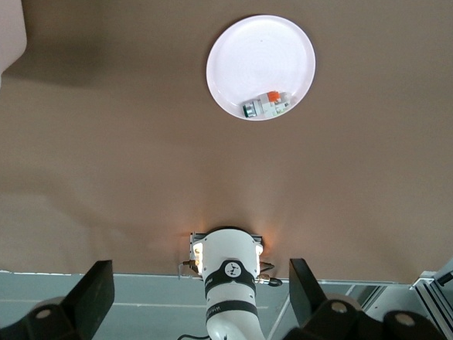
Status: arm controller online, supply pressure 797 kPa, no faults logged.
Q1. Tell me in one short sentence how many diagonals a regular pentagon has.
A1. A regular pentagon has five diagonals.

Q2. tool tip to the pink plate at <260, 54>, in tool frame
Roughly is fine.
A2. right 81 millimeters, up 190 millimeters, forward 362 millimeters

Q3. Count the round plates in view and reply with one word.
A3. One

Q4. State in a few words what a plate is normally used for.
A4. Serving or holding food

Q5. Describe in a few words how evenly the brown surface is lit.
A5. Unevenly, with soft shadows

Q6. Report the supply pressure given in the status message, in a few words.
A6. 797 kPa

